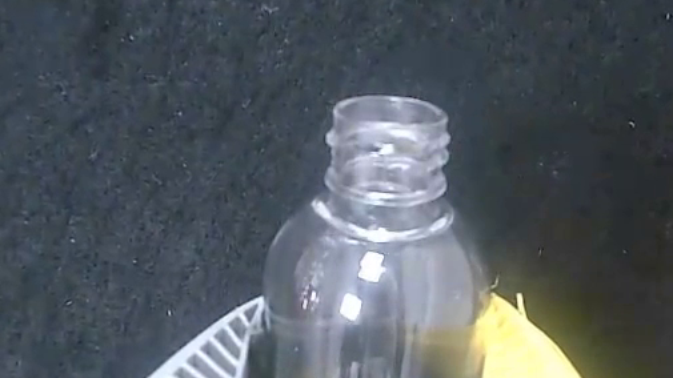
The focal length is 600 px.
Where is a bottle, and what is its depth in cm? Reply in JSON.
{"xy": [376, 282], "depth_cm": 10.2}
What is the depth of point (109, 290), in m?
0.165
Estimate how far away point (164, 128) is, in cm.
16.9
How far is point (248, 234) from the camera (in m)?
0.168
